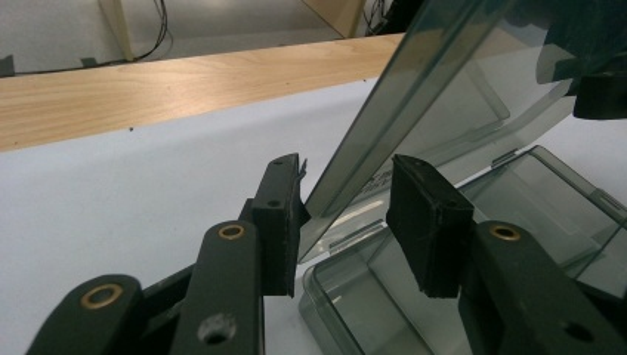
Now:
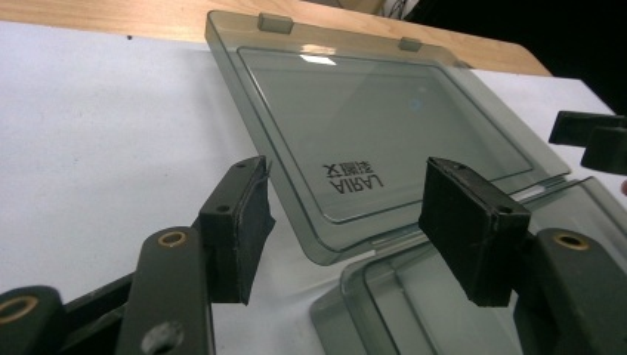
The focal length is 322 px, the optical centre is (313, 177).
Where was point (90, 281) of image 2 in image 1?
hidden
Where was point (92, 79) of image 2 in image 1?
[111, 170]
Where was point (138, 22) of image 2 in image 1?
[137, 111]
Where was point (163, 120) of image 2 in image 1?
[167, 188]
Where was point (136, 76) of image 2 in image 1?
[142, 158]
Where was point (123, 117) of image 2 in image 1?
[138, 193]
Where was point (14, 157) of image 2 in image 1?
[70, 241]
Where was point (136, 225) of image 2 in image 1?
[161, 271]
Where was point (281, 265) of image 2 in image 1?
hidden
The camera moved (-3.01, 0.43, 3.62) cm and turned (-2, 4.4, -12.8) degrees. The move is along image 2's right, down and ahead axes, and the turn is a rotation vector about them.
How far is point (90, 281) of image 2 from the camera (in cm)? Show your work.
Match in image 1: hidden, so can't triangulate
Depth by eye ≈ 9.7 cm
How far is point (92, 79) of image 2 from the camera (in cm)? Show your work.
Match in image 1: (111, 170)
Lens distortion: small
Without the rotation = (111, 170) rotated by (2, -4.4, 12.8) degrees = (82, 108)
Shift in y = 108 - 79 = 29 px
Pixels from centre = 108 - 177 = -69 px
Depth = (focal length * move down - pixels from centre * move ahead) / shift = (322 * 0.43 - (-69) * 3.62) / 29 = (138.46 - (-249.78)) / 29 = 388.24 / 29 = 13.4 cm
